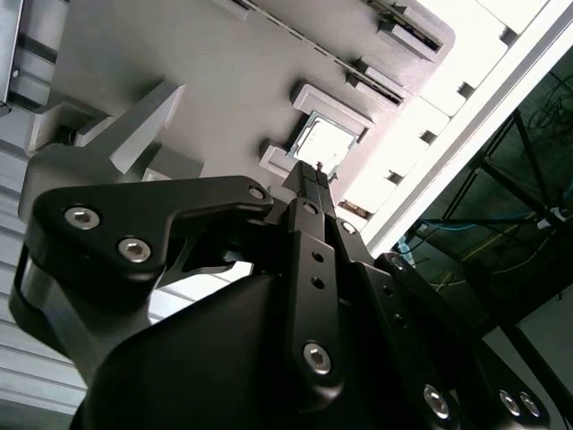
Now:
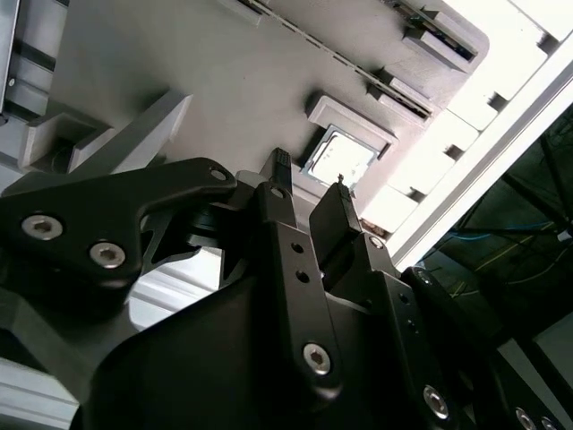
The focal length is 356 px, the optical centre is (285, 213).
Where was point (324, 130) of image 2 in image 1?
[307, 116]
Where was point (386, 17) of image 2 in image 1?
[361, 12]
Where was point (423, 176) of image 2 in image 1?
[399, 159]
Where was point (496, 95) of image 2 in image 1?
[464, 84]
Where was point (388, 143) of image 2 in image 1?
[366, 128]
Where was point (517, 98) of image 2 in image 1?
[482, 86]
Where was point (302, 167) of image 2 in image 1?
[287, 150]
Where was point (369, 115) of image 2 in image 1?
[348, 101]
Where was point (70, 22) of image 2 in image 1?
[70, 17]
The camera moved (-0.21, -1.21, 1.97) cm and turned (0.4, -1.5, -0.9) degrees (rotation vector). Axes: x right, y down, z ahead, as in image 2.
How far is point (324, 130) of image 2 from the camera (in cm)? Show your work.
Same point in image 1: (307, 116)
Lens distortion: small
With the camera's turn undone = (307, 116) rotated by (-0.4, 1.5, 0.9) degrees = (318, 119)
Parallax in y = 119 - 130 = -11 px
Pixels from centre = 119 - 213 = -94 px
Depth = (focal length * move down - pixels from centre * move ahead) / parallax = (356 * (-1.21) - (-94) * 1.97) / (-11) = (-430.76 - (-185.18)) / (-11) = -245.58 / (-11) = 22.3 cm
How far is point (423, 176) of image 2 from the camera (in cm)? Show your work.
Same point in image 1: (399, 159)
Lens distortion: small
With the camera's turn undone = (399, 159) rotated by (-0.4, 1.5, 0.9) degrees = (410, 163)
Parallax in x = 410 - 423 = -13 px
Pixels from centre = 410 - 285 = 125 px
Depth = (focal length * move right - pixels from centre * move ahead) / parallax = (356 * (-0.21) - 125 * 1.97) / (-13) = (-74.76 - 246.25) / (-13) = -321.01 / (-13) = 24.7 cm
